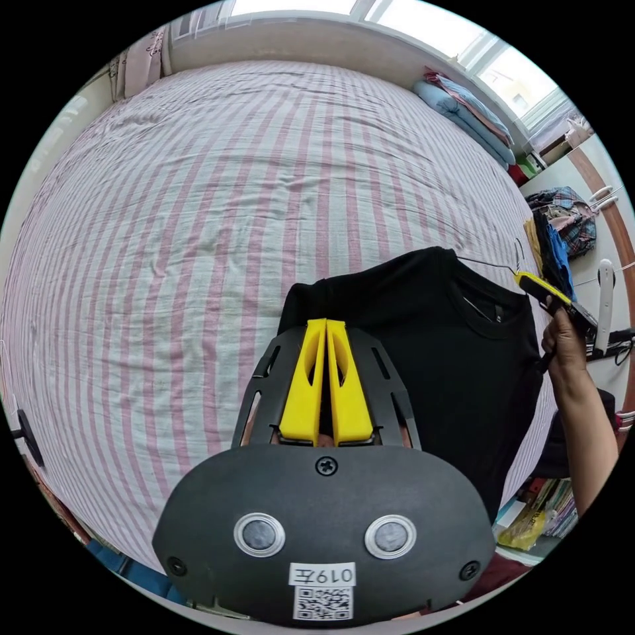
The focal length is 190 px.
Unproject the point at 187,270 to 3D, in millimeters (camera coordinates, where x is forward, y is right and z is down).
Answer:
(170, -147, -58)

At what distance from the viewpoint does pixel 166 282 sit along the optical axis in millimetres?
162

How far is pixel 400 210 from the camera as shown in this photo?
23.7 centimetres

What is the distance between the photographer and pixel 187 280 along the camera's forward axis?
0.552 ft

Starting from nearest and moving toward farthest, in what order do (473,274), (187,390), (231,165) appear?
1. (187,390)
2. (231,165)
3. (473,274)

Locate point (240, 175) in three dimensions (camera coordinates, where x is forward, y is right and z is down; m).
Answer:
(0.195, -0.111, -0.203)

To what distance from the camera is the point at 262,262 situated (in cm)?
19.0

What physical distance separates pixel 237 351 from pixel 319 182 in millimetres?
246

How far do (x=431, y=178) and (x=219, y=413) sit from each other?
52.0 cm

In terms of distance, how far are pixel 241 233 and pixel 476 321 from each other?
14.10 inches

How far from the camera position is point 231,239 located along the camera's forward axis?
0.19 metres

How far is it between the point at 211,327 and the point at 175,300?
54 mm

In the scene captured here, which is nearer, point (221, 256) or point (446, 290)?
point (221, 256)

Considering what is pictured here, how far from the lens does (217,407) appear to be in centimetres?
16.0

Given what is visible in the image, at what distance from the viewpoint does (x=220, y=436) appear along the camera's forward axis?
0.512ft

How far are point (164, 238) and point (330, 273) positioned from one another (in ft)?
0.69

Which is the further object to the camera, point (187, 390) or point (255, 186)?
point (255, 186)

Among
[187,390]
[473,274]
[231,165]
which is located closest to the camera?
[187,390]

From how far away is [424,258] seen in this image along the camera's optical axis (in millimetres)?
212

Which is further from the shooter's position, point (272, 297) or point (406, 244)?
point (406, 244)

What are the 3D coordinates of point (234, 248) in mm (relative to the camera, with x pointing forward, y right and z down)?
(185, -96, -83)

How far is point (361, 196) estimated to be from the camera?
229mm

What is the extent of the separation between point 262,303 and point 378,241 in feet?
0.53
